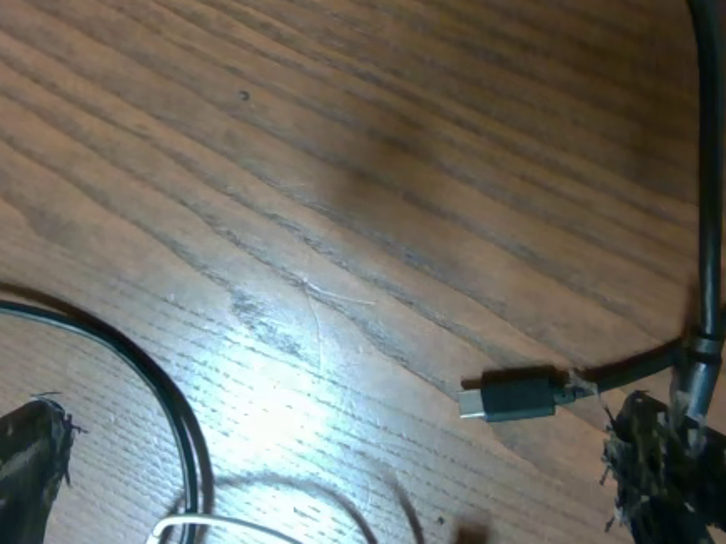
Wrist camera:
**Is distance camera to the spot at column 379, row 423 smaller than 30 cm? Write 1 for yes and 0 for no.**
1

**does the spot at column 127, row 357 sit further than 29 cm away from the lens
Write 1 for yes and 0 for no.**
0

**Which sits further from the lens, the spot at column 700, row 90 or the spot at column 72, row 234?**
That would be the spot at column 72, row 234.

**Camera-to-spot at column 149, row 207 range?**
It's 17.7 cm away.

